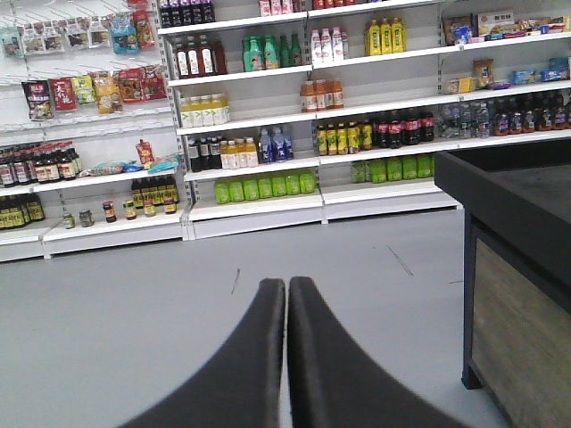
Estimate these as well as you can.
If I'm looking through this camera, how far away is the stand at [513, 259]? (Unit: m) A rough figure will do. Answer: 0.99 meters.
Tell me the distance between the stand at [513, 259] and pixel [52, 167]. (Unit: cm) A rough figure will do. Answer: 269 centimeters.
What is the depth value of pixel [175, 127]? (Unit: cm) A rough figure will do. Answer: 302 centimeters.
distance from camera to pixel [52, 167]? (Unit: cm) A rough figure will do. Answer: 279 centimeters.
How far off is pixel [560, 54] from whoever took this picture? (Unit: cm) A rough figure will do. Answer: 296 centimeters.
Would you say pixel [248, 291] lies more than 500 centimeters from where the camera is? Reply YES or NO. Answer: NO.
